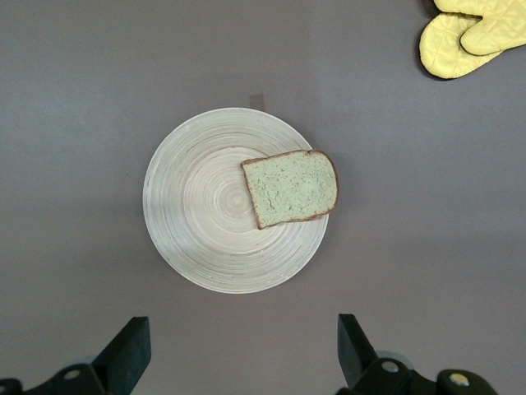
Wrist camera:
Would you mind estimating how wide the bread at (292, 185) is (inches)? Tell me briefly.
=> The bread at (292, 185) is approximately 5.5 inches in width.
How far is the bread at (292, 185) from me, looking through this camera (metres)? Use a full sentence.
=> Looking through the camera, the bread at (292, 185) is about 0.497 metres away.
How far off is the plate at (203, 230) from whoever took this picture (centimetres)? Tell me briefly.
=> The depth of the plate at (203, 230) is 54.7 centimetres.
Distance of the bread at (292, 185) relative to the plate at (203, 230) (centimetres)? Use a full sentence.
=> The segment joining the plate at (203, 230) and the bread at (292, 185) has a length of 17.5 centimetres.
